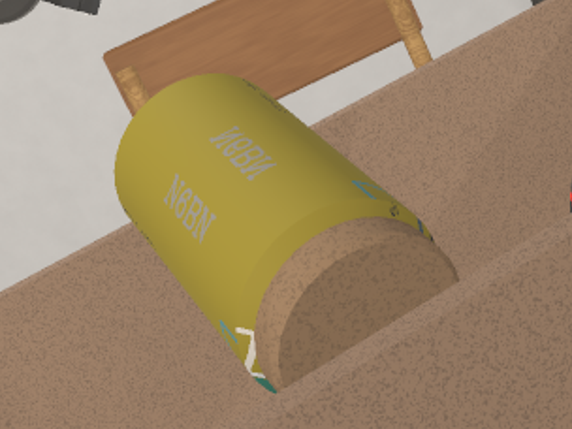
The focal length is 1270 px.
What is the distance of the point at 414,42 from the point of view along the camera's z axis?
177.4 cm

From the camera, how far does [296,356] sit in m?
0.371

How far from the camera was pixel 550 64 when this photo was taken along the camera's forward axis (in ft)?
2.003

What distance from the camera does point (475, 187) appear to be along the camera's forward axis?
601 mm

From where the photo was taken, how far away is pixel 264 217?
1.264 feet

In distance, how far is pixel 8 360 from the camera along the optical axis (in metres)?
0.534
